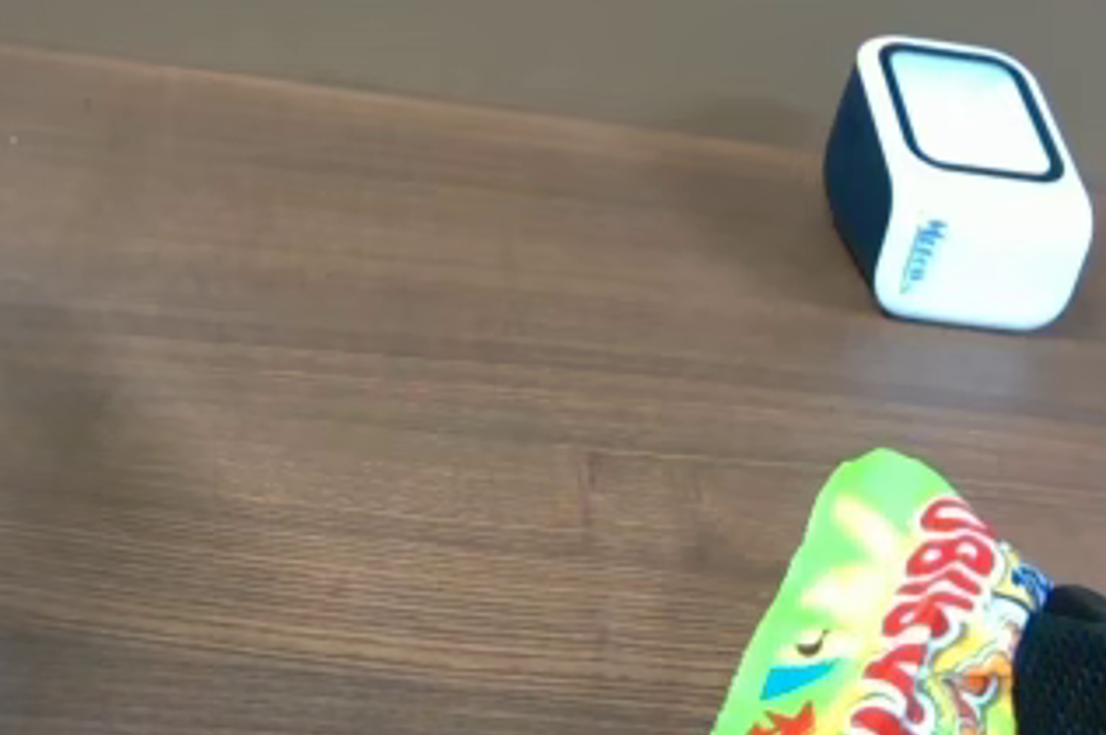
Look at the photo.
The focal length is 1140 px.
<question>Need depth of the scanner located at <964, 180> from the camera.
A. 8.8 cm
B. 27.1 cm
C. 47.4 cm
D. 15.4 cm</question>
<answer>C.</answer>
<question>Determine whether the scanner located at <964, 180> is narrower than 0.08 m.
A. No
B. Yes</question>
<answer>A.</answer>
